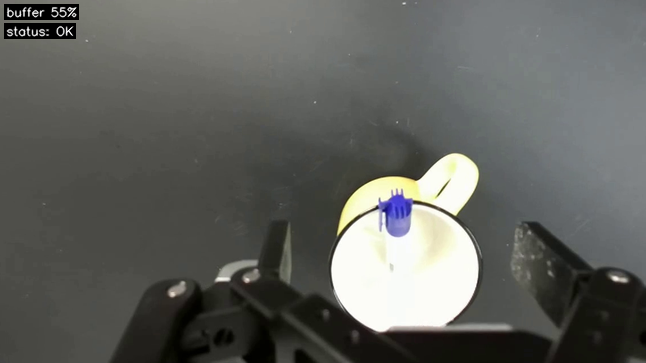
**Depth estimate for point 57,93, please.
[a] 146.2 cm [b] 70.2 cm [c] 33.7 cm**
c

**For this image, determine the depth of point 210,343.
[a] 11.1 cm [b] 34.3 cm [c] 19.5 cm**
a

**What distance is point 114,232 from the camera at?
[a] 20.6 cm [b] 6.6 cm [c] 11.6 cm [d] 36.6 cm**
d

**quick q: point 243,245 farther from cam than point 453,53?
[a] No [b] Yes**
b

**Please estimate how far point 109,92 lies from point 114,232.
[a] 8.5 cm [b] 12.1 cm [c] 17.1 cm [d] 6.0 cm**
b

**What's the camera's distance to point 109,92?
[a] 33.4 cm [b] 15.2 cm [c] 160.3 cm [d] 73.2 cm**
a

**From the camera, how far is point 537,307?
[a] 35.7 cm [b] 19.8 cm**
a

